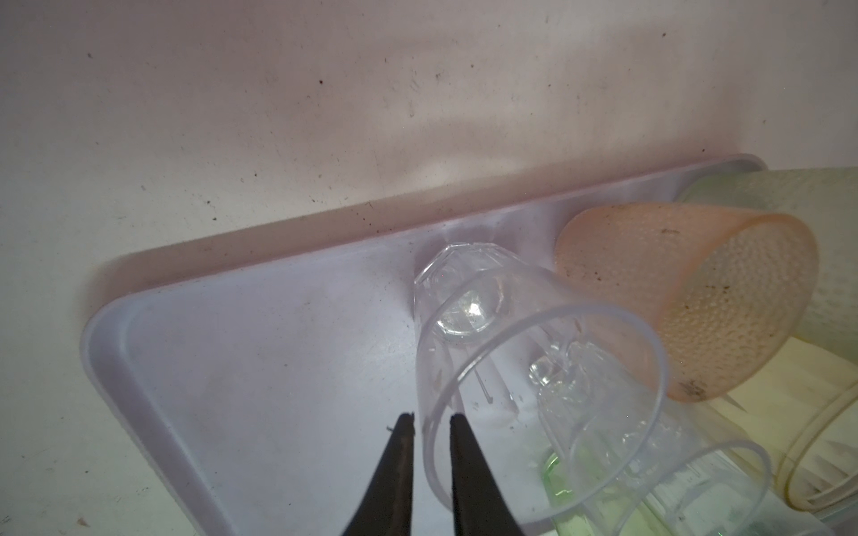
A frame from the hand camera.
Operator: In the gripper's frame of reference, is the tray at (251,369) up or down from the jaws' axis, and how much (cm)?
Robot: Move the gripper 3.3 cm down.
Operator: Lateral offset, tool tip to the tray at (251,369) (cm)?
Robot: From here, 9.6 cm to the left.
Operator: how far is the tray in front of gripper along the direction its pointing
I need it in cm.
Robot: Around 6.1 cm to go.
